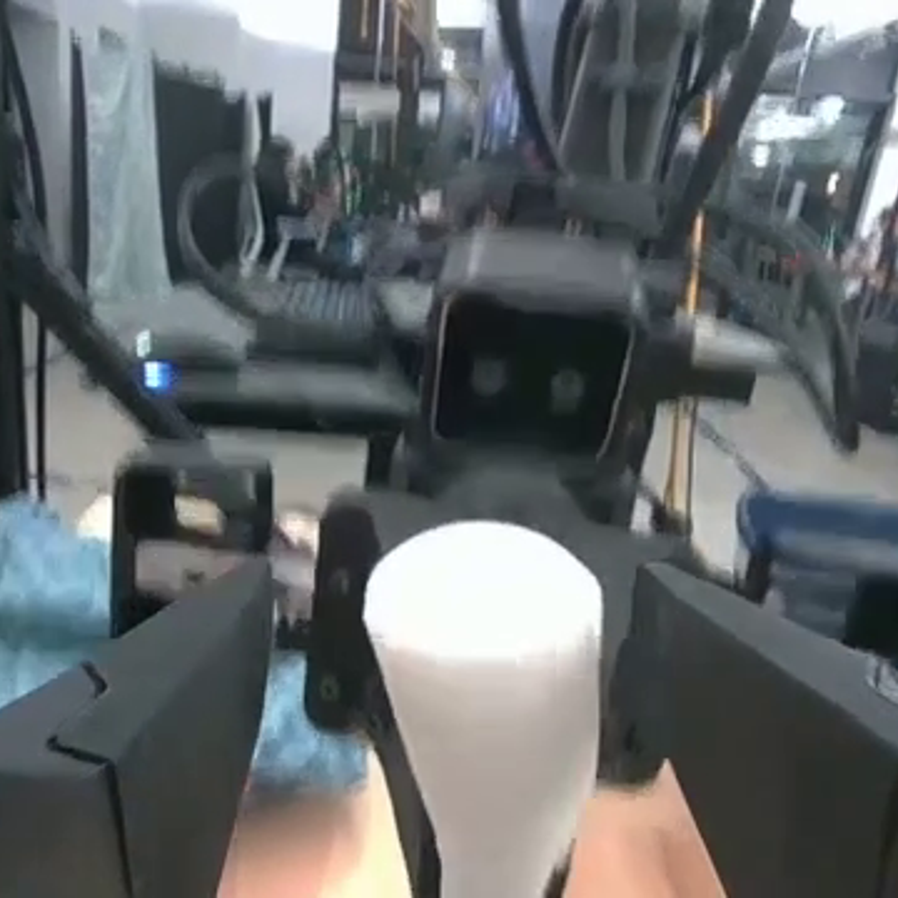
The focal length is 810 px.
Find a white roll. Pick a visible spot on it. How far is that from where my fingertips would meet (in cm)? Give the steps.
Where the fingertips would meet: pixel (467, 590), depth ~ 10.9 cm
White roll: pixel (482, 599), depth ~ 9.9 cm
Forward = object depth - fingertip depth = 9.9 - 10.9 = -1.0 cm
Right of the fingertips ~ 0.1 cm
Down from the fingertips ~ 0.0 cm
Straight-line distance = sqrt(forward**2 + right**2 + down**2) = sqrt((-1.0)**2 + 0.1**2 + 0.0**2) = 1.0 cm
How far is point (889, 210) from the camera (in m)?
4.51
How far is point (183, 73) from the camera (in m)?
4.79
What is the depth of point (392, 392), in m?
0.86
